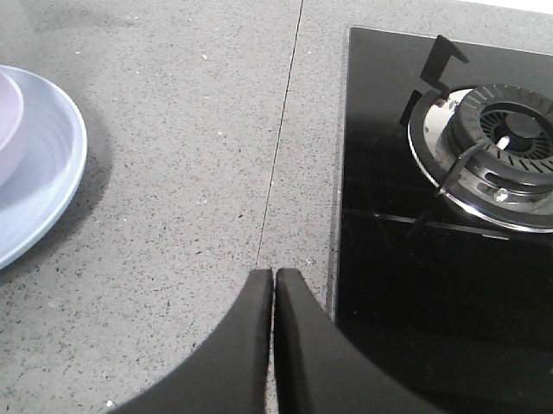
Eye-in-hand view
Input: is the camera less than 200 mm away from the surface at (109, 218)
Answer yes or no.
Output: No.
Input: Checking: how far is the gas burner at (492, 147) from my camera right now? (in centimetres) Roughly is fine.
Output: Somewhere near 36 cm.
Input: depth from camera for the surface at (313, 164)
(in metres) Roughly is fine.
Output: The camera is 0.39 m from the surface at (313, 164).
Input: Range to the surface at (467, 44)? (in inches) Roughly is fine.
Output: It's roughly 20 in from the lens.
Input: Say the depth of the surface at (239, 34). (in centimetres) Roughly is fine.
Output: Roughly 50 cm from the viewpoint.
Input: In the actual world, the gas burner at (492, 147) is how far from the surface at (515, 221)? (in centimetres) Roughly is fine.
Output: The distance is about 6 cm.
